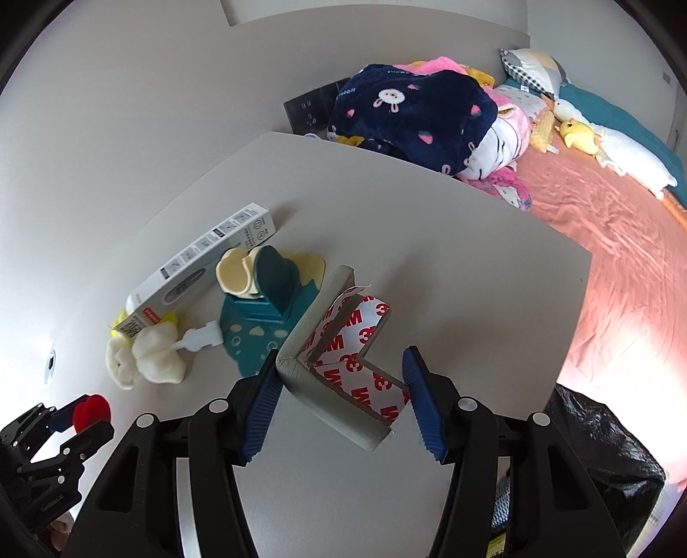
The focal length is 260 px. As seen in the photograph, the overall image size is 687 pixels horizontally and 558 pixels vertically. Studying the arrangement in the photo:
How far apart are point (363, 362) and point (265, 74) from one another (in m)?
0.459

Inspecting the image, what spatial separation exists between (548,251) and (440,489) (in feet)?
0.622

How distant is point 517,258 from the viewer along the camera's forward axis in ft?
0.553

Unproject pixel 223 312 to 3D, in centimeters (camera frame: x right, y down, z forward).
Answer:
(-9.5, 1.8, 19.4)

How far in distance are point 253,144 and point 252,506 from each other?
1.494 ft

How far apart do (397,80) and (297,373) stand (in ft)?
1.485

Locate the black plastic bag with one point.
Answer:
[601, 438]

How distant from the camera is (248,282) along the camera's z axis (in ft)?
0.493

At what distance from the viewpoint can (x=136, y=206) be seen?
11.49 inches

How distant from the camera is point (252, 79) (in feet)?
1.004

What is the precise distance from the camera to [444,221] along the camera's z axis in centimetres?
20.0

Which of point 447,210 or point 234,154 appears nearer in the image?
point 447,210

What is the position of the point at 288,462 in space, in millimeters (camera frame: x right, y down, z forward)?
(-32, 102, 128)

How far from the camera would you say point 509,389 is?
0.125 meters

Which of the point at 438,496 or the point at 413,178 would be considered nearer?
the point at 438,496

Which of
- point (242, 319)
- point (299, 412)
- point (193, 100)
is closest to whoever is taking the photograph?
point (299, 412)

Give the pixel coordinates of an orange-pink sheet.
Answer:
[610, 241]

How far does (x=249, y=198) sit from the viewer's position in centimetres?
27.5

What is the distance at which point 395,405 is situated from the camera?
0.304 feet
